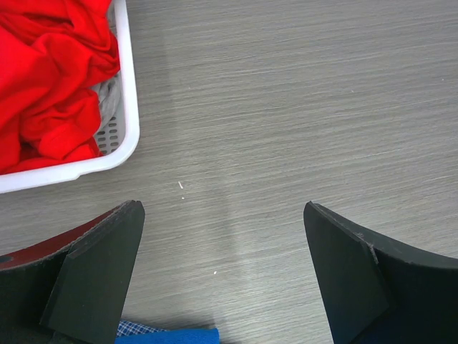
### Which way should I slide the crop box to centre the cloth near column 59, row 49, right or left?
a: left b: right
a

### Stitching this image onto the right end of a panorama, would the white basket near column 123, row 146 sit nearer the stitch line than the far edge?
a: no b: yes
b

### Which way should the cloth near column 59, row 49 slide to reach the farther side edge of the photo, right or left?
a: right b: left
a

